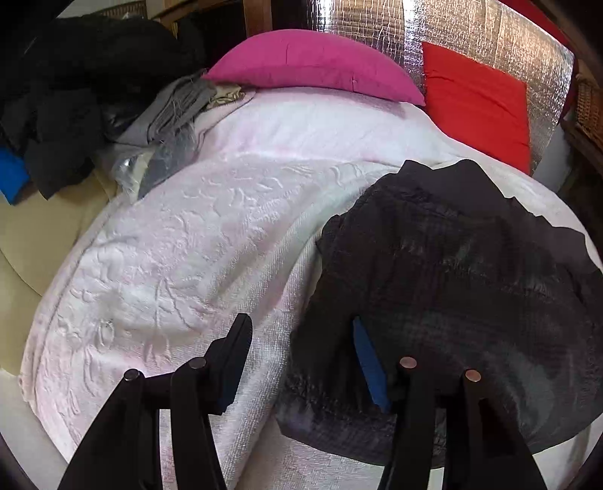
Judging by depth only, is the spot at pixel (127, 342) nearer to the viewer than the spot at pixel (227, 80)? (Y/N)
Y
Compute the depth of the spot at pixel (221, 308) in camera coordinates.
About 19.9 cm
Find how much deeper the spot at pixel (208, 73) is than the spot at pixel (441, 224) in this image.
About 16.7 cm
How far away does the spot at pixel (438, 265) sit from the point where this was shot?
About 14.1 cm
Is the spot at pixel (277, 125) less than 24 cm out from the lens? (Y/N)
N
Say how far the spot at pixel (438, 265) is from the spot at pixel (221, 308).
About 18.2 cm
